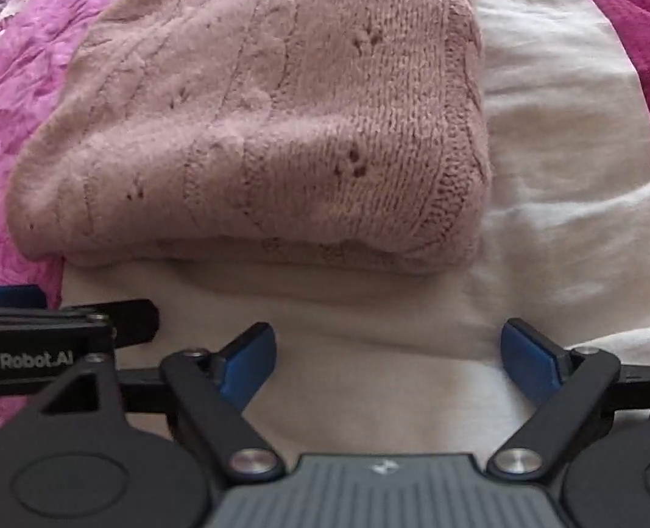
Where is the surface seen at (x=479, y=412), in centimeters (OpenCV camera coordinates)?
(4.8, 4.8, 13.3)

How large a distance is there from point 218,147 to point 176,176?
0.69 inches

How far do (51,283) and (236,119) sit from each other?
160mm

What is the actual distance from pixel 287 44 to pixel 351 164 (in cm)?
6.5

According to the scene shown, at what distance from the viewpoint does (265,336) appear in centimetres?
13.2

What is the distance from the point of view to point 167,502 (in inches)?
2.00

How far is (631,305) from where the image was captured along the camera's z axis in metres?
0.12

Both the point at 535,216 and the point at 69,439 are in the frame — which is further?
the point at 535,216

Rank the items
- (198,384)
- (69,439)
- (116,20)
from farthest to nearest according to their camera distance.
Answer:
(116,20) > (198,384) > (69,439)

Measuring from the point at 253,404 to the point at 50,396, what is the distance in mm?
95

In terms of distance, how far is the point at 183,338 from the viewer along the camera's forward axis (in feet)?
0.59

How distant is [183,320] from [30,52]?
448 millimetres

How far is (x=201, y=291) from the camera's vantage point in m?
0.19

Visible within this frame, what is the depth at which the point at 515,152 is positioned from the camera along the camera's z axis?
15.3cm

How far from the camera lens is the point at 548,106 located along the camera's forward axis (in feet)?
0.51

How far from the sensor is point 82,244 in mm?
170

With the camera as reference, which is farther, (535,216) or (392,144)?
(535,216)

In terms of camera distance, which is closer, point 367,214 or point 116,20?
point 367,214

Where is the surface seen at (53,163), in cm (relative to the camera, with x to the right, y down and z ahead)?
(-13.0, -4.3, 18.3)

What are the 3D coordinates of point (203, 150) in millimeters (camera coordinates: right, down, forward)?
(-40, -35, 139)

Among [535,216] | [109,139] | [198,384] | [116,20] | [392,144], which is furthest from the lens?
[116,20]

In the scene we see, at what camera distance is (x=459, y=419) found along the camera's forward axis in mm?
134

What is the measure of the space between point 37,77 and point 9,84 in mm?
77
